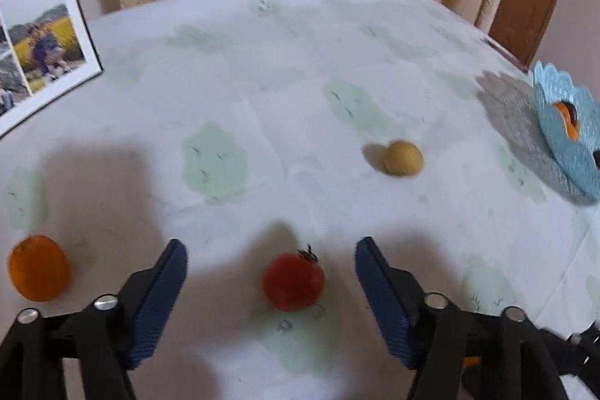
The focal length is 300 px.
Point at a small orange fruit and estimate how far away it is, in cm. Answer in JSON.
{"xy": [40, 268], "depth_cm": 11.3}
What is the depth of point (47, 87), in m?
0.227
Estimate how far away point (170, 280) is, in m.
0.091
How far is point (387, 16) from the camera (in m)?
0.370
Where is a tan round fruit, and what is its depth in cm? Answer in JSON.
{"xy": [403, 158], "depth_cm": 17.7}
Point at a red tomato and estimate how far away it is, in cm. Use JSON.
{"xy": [293, 281], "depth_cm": 12.4}
